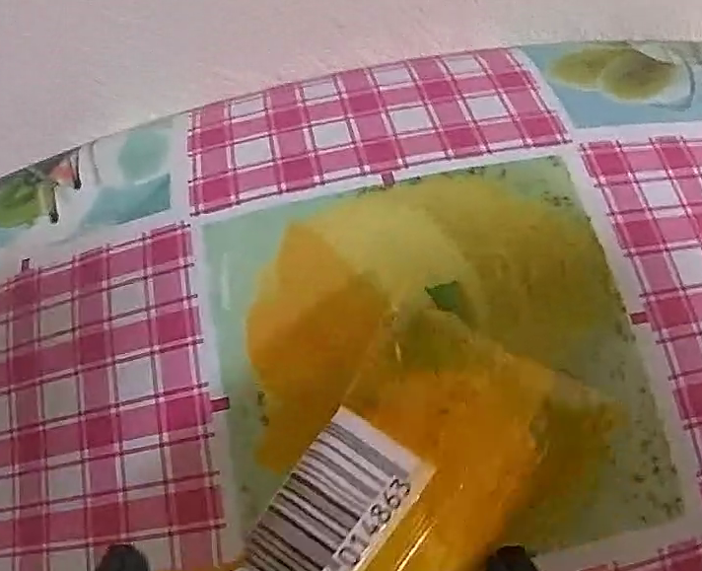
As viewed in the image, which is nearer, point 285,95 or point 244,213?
point 244,213

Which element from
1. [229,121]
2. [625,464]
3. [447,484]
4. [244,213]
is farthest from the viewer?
[229,121]

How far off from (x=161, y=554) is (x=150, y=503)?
0.015 m

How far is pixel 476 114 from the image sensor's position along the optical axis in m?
0.197

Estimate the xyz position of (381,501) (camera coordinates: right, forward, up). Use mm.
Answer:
(5, 99, -37)

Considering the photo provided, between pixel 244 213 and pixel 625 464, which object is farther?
pixel 244 213

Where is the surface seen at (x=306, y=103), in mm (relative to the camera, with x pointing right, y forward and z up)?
(-15, 210, 66)

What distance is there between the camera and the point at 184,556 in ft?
0.462

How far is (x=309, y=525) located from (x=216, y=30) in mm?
168

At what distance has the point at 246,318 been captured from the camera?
170 millimetres

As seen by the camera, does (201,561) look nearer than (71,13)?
Yes

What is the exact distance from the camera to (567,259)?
168 millimetres

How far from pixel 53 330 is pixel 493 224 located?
140 mm

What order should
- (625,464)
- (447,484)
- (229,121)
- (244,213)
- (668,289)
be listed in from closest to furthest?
(447,484)
(625,464)
(668,289)
(244,213)
(229,121)

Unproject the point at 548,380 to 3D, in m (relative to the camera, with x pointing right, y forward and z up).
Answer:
(0.052, 0.152, -0.023)

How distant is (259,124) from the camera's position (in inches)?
8.15

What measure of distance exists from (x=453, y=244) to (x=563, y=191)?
41mm

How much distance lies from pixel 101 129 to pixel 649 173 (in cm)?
19.7

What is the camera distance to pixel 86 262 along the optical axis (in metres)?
0.187

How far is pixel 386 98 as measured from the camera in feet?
0.678

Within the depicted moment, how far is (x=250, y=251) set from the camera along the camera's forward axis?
7.07 inches

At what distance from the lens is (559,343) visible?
0.512ft
